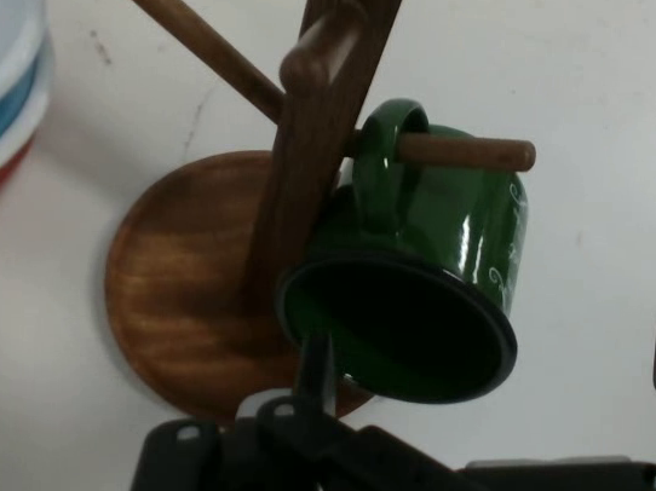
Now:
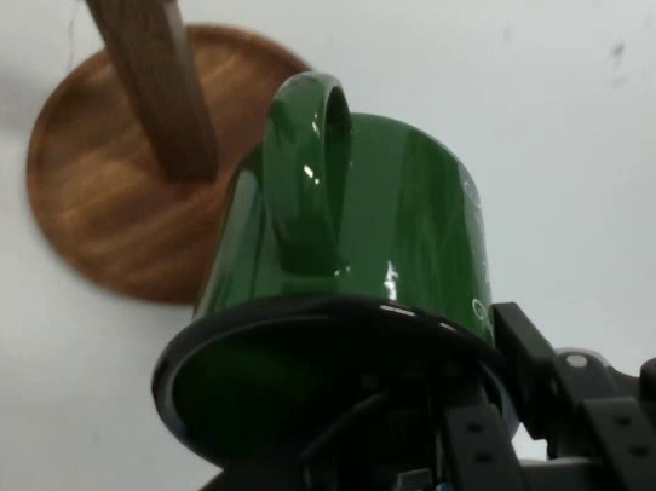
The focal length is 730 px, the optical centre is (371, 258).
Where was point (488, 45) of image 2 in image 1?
[558, 248]
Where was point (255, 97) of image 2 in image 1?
hidden
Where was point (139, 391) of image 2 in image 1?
hidden
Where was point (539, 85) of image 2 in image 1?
[595, 298]
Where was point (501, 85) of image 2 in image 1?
[563, 287]
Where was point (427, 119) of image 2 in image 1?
hidden
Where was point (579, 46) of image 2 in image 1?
[636, 275]
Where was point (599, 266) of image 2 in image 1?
hidden
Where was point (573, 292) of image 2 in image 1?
out of view
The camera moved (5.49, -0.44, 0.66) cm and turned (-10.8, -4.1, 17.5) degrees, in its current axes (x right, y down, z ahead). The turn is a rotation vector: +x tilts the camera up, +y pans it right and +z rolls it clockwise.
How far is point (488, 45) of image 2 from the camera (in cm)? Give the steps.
In image 1: (558, 248)
Lens distortion: small
With the camera's turn undone = (558, 248) rotated by (10.8, 4.1, -17.5) degrees = (586, 41)
Shift in x = 586 - 488 = 98 px
Pixels from centre = 586 - 371 = 215 px
Depth = (focal length * move right - pixels from centre * move ahead) / shift = (730 * 5.49 - 215 * 0.66) / 98 = (4007.7 - 141.9) / 98 = 3865.8 / 98 = 39.4 cm
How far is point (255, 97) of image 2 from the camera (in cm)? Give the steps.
In image 1: hidden, so can't triangulate
Estimated depth: about 35.8 cm
